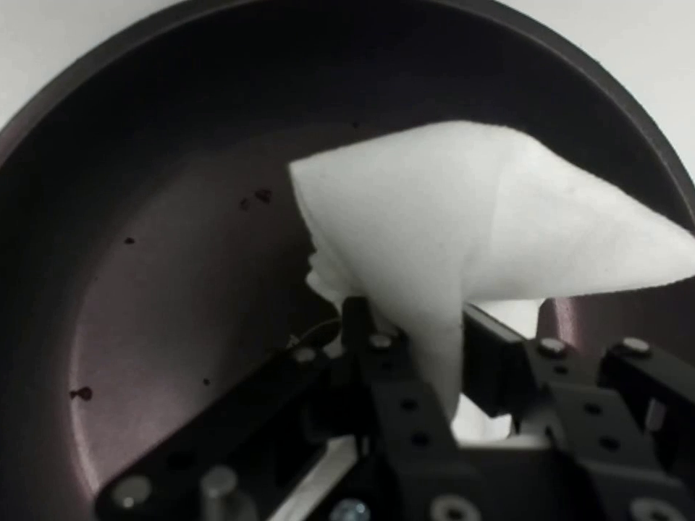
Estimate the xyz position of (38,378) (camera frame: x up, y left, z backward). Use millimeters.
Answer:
(-49, 129, -213)

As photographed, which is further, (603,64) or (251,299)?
(603,64)

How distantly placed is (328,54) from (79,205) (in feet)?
0.38

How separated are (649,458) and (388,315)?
0.229ft

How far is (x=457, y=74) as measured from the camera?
0.22m

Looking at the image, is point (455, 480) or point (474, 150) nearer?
point (455, 480)

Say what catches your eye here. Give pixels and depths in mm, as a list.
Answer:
- towel [417,209]: 149 mm
- pan [177,278]: 229 mm

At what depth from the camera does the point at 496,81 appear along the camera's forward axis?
0.22m

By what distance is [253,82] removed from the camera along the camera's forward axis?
212 millimetres

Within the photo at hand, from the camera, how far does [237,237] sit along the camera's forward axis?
0.764 feet

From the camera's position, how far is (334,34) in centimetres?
20.0

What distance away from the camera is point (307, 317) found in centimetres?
24.3

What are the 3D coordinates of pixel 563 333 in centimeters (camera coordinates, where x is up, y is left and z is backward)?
(-3.6, -10.6, -27.1)

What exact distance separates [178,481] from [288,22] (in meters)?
0.16

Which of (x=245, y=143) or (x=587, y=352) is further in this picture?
(x=587, y=352)

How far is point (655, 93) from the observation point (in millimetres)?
277

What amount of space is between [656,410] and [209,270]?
0.17 m

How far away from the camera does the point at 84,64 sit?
165 millimetres
